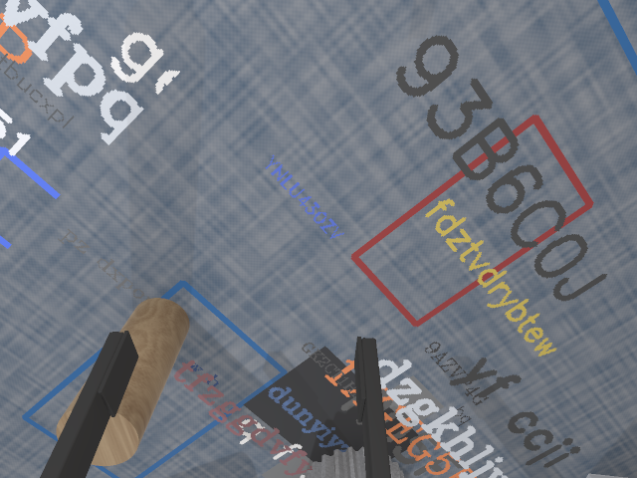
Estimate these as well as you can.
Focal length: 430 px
Operator: depth of the cylinder @ (x=157, y=355)
A rough figure will do. Write numbers in words.
Robot: sixteen centimetres
Operator: Am I to the right of the cylinder @ (x=157, y=355), meaning I should slide left? Reply YES or NO.
Robot: YES
Operator: What's the distance from the claw tips to point (x=312, y=219)? A rough figure will do. Write numbers in words.
Robot: six centimetres
Operator: Point (x=173, y=82) within 6.3 centimetres of the fingers' ends? Reply YES or NO.
Robot: NO
